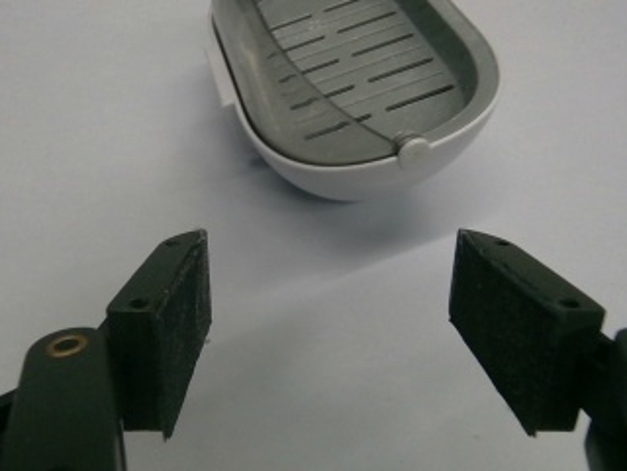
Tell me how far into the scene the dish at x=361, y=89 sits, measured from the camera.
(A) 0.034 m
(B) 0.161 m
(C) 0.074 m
B
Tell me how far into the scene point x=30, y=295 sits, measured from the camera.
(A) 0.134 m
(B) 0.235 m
A
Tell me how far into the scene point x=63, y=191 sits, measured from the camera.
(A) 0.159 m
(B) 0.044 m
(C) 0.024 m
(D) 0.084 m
A
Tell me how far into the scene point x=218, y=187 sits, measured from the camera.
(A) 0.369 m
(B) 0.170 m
B
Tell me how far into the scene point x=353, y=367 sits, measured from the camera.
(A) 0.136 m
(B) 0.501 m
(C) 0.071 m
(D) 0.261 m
A
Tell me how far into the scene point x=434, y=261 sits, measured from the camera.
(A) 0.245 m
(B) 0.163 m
B
